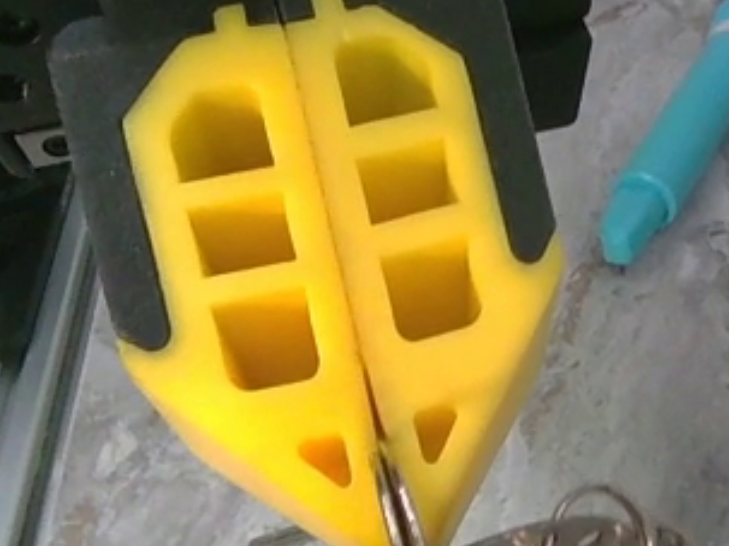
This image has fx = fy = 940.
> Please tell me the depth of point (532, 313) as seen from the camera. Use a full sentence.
Measured from the camera, point (532, 313) is 10.7 centimeters away.
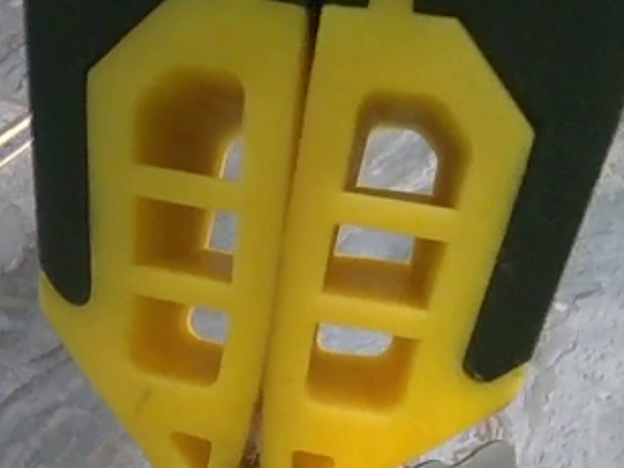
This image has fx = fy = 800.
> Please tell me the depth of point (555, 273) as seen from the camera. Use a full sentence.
Measured from the camera, point (555, 273) is 7.7 centimeters away.
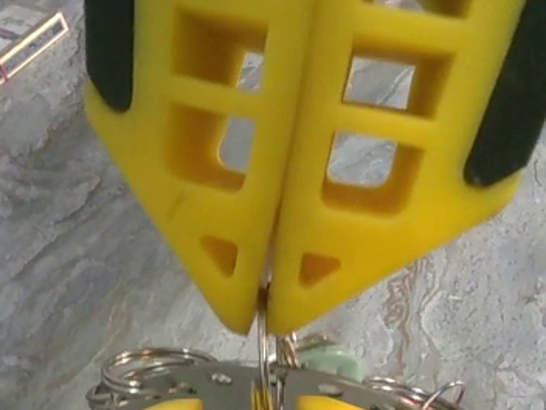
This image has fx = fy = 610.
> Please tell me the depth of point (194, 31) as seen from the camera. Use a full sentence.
Measured from the camera, point (194, 31) is 7.2 centimeters away.
